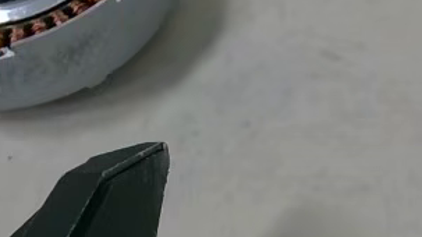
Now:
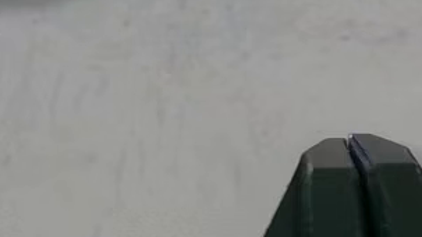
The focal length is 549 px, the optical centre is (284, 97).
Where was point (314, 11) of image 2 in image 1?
[293, 159]
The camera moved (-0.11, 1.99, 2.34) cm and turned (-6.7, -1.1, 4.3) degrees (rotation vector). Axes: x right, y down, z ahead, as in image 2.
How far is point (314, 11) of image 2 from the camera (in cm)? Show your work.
In image 1: (293, 159)
Lens distortion: small
Without the rotation = (293, 159) rotated by (6.7, 1.1, -4.3) degrees = (306, 93)
Disparity in y = 93 - 11 = 82 px
Pixels from centre = 93 - 97 = -4 px
Depth = (focal length * move down - pixels from centre * move ahead) / disparity = (549 * 1.99 - (-4) * 2.34) / 82 = (1092.51 - (-9.36)) / 82 = 1101.87 / 82 = 13.4 cm
